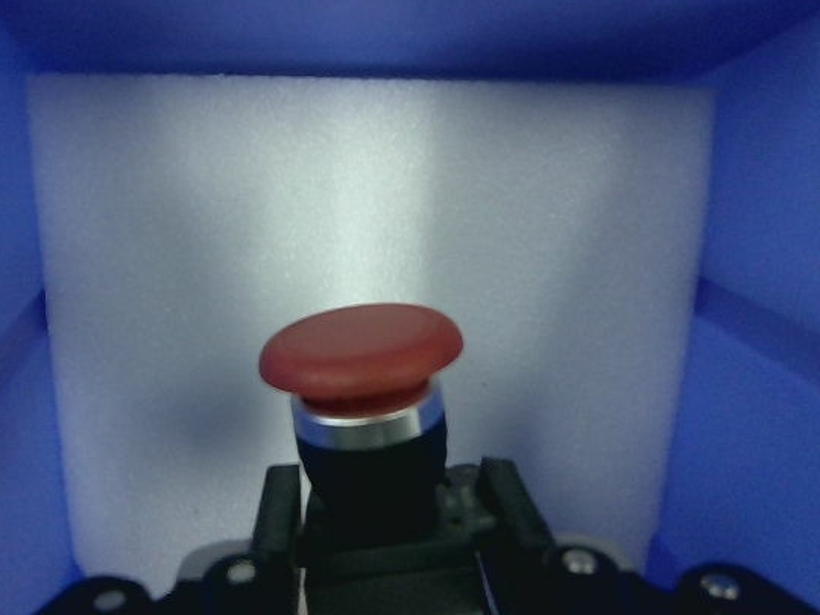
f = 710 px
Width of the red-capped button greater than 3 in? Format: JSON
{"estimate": false}
